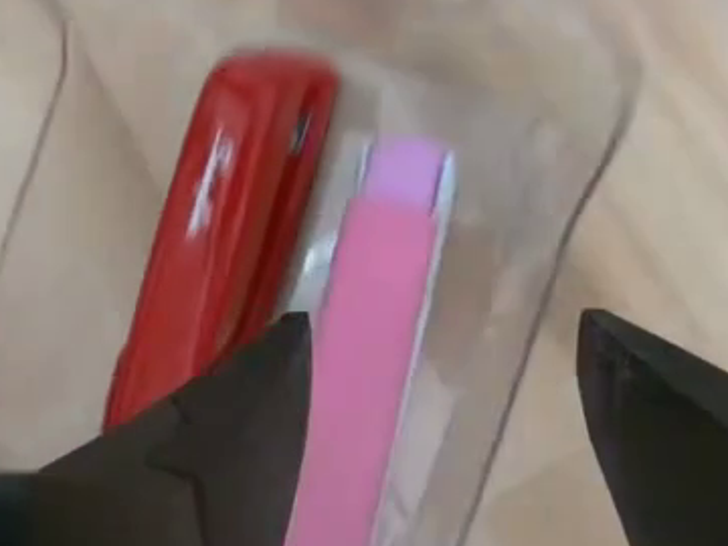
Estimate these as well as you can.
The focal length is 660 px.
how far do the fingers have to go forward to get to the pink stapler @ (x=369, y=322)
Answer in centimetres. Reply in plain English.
Along the tool axis, the pink stapler @ (x=369, y=322) sits beyond the tool tip by 8.5 cm.
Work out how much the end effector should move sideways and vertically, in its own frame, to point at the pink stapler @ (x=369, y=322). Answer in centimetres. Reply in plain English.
The sideways and vertical offset from the gripper's axis to the pink stapler @ (x=369, y=322) is 1.7 cm to the left and 4.4 cm down.
